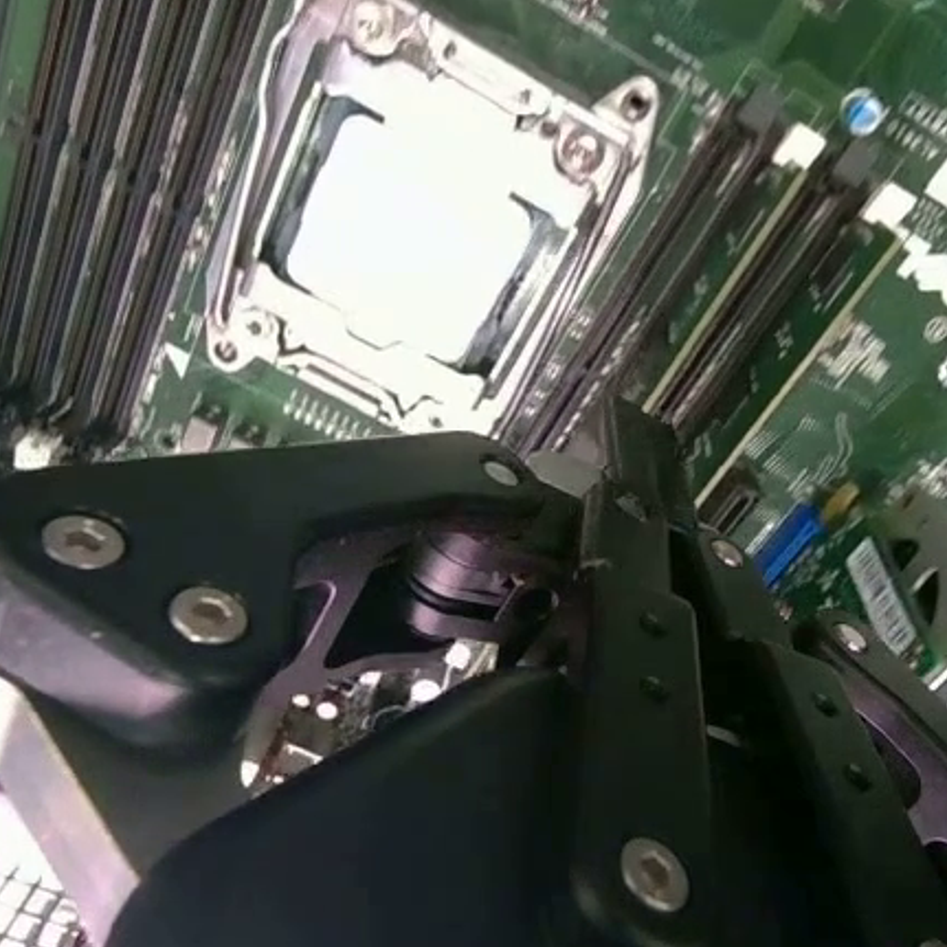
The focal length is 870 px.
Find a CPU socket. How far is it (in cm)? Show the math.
Pixel: (425, 216)
Edges: (357, 410), (481, 46)
Size in the image = √((481 − 357)² + (410 − 46)²) = 385 px
True size ≈ 8.4 cm
Distance = focal length × true size ÷ size in the image = 870 × 8.4 ÷ 385 = 19.0 cm
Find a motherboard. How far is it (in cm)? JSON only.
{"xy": [917, 238], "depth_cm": 18.3}
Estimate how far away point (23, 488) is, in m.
0.075
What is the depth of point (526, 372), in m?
0.202
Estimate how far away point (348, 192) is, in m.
0.179
